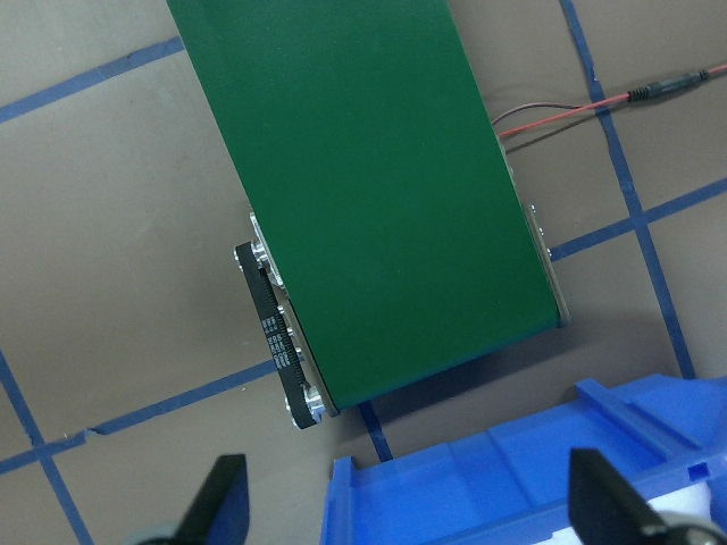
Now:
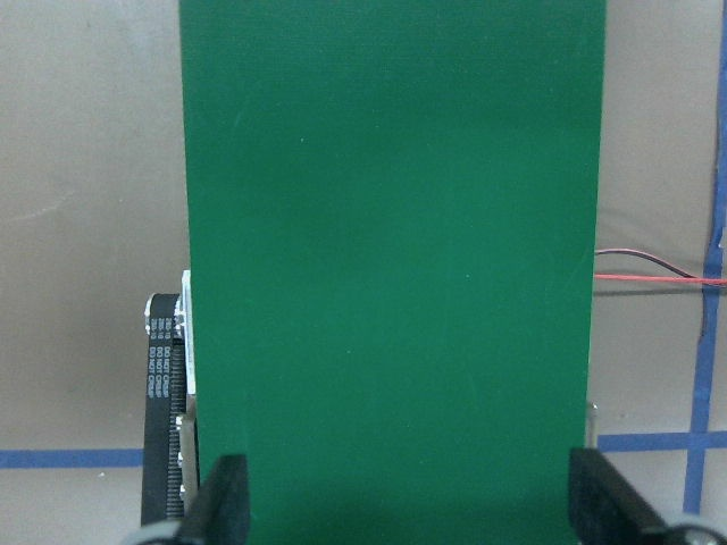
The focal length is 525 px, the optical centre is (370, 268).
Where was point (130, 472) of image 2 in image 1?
[261, 381]
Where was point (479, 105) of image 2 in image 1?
[380, 45]
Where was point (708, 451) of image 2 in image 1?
[649, 225]
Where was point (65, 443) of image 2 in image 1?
[212, 377]
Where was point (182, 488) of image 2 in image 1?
[296, 346]
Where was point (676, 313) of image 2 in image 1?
[584, 138]
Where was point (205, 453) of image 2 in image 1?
[301, 314]
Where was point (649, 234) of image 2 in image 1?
[542, 91]
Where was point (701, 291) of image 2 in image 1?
[596, 115]
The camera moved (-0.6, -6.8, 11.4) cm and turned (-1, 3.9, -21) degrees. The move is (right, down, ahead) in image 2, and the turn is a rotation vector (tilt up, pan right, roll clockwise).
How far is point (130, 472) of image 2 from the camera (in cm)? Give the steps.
Match in image 1: (261, 381)
Lens distortion: small
Without the rotation = (261, 381) rotated by (1, -3.9, 21) degrees = (192, 320)
Disparity in y = 320 − 472 = -152 px
Pixels from centre = 320 − 268 = 52 px
Depth = (focal length × move down − pixels from centre × move ahead) / disparity = (525 × (-6.8) − 52 × 11.4) / (-152) = (-3570 − 592.8) / (-152) = -4162.8 / (-152) = 27.4 cm
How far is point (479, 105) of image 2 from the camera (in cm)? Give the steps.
Match in image 1: (380, 45)
Lens distortion: small
Without the rotation = (380, 45) rotated by (1, -3.9, 21) degrees = (426, 47)
Disparity in y = 47 − 105 = -58 px
Pixels from centre = 47 − 268 = -221 px
Depth = (focal length × move down − pixels from centre × move ahead) / disparity = (525 × (-6.8) − (-221) × 11.4) / (-58) = (-3570 − (-2519.4)) / (-58) = -1050.6 / (-58) = 18.1 cm
